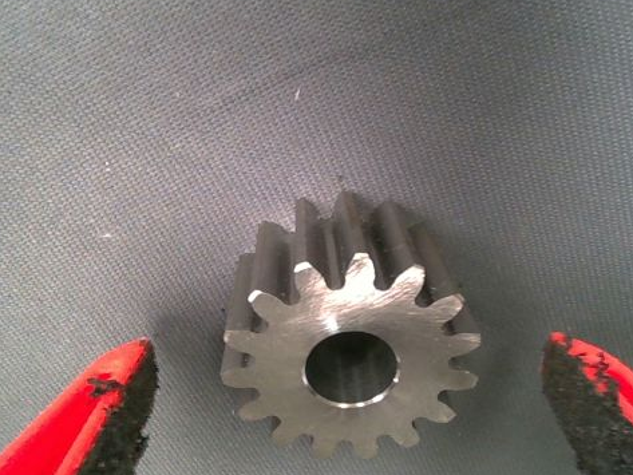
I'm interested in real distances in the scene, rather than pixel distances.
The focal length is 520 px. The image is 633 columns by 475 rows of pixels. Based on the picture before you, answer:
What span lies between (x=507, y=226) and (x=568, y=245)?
14 millimetres

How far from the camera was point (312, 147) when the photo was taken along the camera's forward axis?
95mm

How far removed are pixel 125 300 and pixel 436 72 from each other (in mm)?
76

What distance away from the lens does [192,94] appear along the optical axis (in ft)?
0.293

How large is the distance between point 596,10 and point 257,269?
2.88 inches

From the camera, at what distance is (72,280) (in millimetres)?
104

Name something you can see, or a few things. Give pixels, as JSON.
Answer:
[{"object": "smaller gear", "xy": [348, 337]}]

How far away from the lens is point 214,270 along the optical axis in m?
0.105

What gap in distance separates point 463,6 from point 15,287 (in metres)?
0.101

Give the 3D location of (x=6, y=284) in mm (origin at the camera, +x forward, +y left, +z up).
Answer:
(103, 63, -10)

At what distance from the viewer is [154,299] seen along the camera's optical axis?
0.351 ft

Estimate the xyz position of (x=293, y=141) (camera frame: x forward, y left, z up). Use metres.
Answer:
(0.094, 0.004, 0.018)

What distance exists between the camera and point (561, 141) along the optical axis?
9.7 cm

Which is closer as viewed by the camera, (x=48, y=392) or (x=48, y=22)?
(x=48, y=22)

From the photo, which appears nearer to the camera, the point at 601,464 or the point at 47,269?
the point at 601,464

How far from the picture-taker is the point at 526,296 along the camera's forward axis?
112mm

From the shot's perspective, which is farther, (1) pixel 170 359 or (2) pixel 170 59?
(1) pixel 170 359

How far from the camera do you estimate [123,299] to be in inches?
4.20
